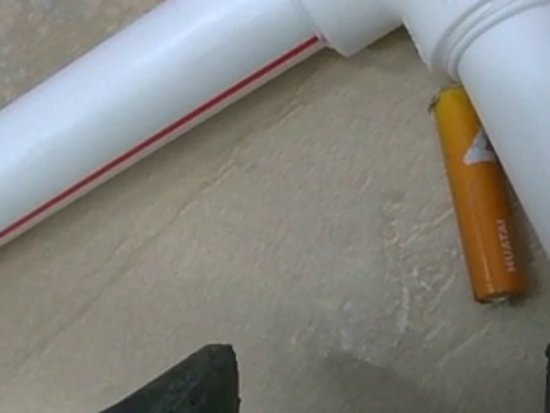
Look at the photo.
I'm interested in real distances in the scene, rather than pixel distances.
How far is the spot at (75, 53) away from the spot at (257, 186)? No need to be exact.
Answer: 67 millimeters.
Depth reading at the spot at (257, 186)? No need to be exact.
Answer: 186 millimeters.
Would you say the spot at (75, 53) is behind the spot at (116, 131), depth-wise, from the camera's view? True or false?
Answer: True.
